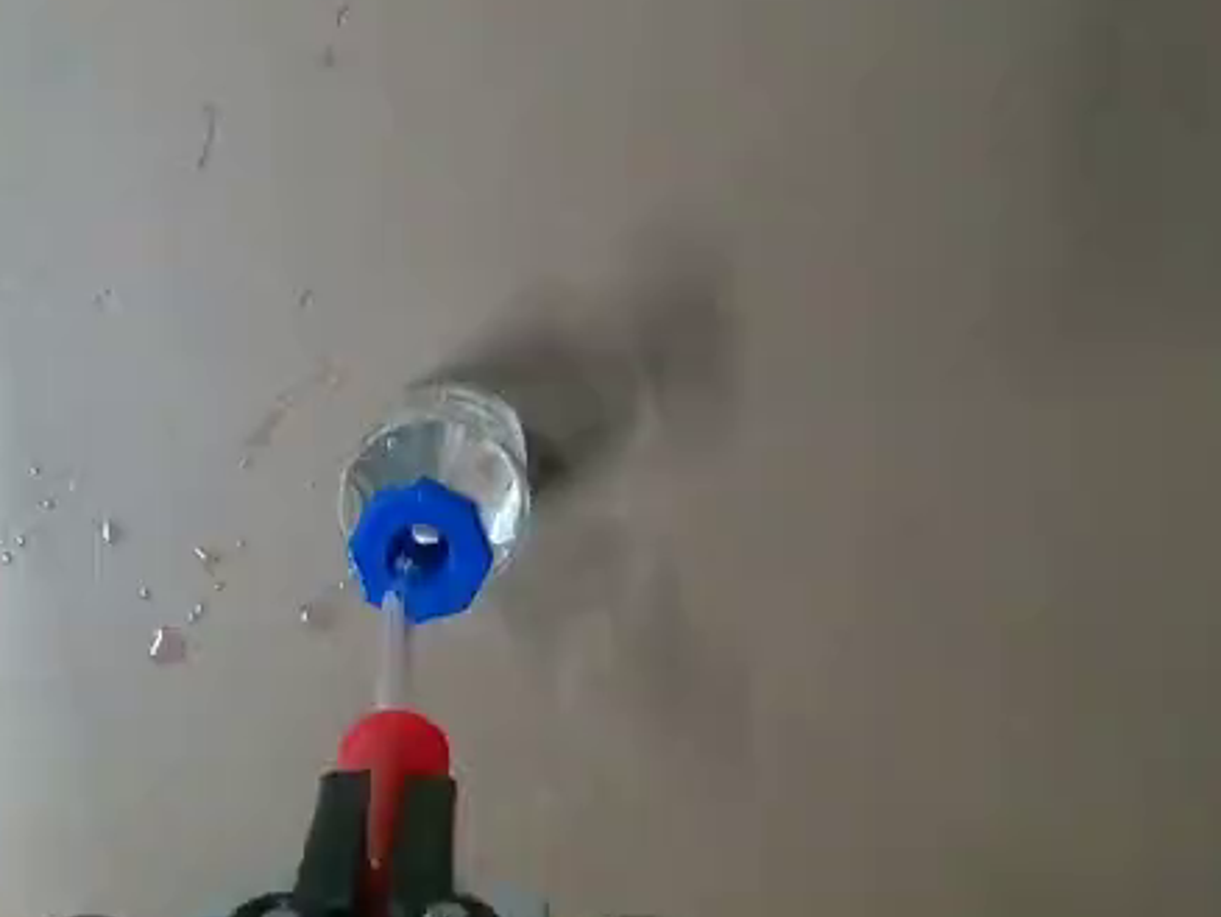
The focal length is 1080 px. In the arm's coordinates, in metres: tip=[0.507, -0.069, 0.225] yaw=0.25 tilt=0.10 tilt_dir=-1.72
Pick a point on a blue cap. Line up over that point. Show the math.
Blue cap: pixel (419, 547)
Where the gripper would land: (437, 571)
Gap right in the picture ~ -0.005 m
Gap up in the picture ~ 0.004 m
Picture right, in the arm's axes = (cos(yaw), sin(yaw)) = (cos(0.25), sin(0.25)) = (0.969, 0.247)
Picture up, in the arm's axes = (-sin(yaw), cos(yaw)) = (-0.247, 0.969)
Move = gap right * picture right + gap up * picture up = -0.005 * (0.969, 0.247) + 0.004 * (-0.247, 0.969) = (-0.006, 0.003) m
Goal = tip + move = (0.507, -0.069) + (-0.006, 0.003) = (0.501, -0.066) m
Distance to move = sqrt((-0.006)**2 + 0.003**2) = 0.007 m
Already lined up (within 0.02 m)? 0.007 < 0.02, so yes
